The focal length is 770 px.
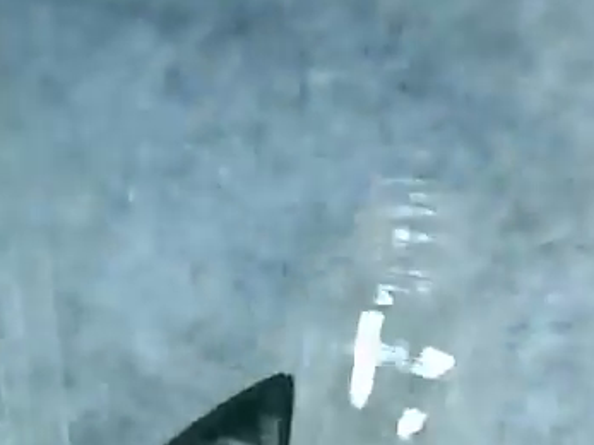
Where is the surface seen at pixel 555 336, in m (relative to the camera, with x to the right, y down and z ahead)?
(0.054, 0.024, 0.157)

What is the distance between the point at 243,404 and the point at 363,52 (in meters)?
0.067

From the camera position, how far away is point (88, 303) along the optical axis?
0.542 ft

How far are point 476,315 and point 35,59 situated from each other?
9.8 centimetres

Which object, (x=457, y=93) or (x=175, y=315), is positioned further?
(x=175, y=315)

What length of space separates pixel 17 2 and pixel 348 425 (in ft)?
0.349

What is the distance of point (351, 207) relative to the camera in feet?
0.499

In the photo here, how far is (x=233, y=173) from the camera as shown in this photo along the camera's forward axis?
0.499 ft

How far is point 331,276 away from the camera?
158mm

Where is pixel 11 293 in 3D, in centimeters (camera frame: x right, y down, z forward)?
(-5.9, 1.5, 16.6)

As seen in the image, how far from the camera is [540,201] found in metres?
0.147

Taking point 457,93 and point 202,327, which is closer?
point 457,93

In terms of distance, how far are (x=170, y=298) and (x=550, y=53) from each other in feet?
0.293

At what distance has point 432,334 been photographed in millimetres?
160

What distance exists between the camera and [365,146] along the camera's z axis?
0.147 m

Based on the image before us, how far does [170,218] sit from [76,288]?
26 millimetres

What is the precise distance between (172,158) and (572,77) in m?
0.077

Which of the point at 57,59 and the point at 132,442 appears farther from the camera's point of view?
the point at 132,442

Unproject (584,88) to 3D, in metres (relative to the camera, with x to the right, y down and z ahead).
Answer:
(0.053, -0.025, 0.139)

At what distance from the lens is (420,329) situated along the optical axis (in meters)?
0.160

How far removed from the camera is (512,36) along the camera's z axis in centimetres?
13.7
